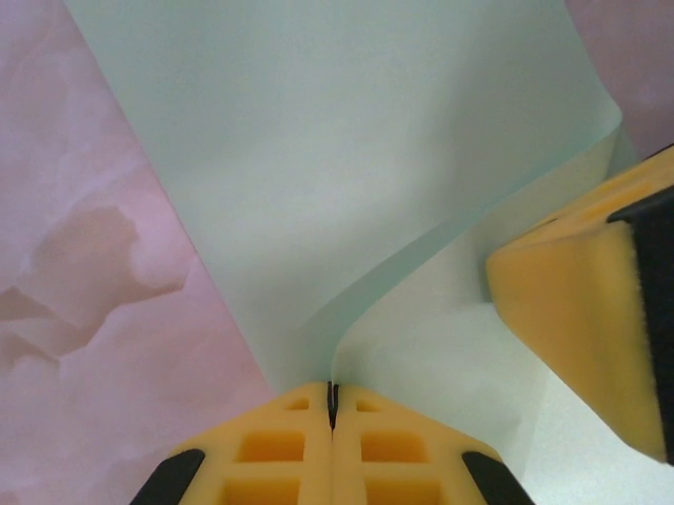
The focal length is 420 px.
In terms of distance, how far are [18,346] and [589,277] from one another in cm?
11.6

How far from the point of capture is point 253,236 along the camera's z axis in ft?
0.31

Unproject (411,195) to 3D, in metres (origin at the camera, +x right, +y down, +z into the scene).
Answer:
(0.018, -0.014, 0.093)

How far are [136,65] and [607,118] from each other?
0.350ft

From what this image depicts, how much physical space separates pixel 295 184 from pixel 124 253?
0.04 m

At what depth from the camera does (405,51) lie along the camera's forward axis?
0.09 meters

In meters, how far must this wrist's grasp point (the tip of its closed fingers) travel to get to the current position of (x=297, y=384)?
0.01

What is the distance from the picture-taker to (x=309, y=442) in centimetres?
6.7

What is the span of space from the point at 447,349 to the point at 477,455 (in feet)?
0.11

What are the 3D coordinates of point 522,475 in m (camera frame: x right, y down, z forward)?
(0.045, 0.051, 0.096)

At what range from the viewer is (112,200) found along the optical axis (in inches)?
3.70

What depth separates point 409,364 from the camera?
0.10 meters

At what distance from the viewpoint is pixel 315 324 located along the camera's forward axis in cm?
9.4

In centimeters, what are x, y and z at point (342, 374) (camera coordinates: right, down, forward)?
(0.3, 2.7, 9.5)

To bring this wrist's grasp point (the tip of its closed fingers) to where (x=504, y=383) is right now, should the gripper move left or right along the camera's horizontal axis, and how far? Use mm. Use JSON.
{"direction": "right", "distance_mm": 40}

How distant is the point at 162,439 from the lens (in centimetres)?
9.6

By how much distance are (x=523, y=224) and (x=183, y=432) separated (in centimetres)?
9.2

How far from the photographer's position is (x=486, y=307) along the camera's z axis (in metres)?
0.09

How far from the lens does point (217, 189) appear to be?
0.09m

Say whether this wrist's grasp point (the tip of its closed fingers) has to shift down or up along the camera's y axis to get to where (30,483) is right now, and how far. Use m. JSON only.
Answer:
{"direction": "down", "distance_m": 0.020}

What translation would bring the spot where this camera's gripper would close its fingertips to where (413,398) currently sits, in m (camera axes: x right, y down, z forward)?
(0.018, -0.001, 0.002)
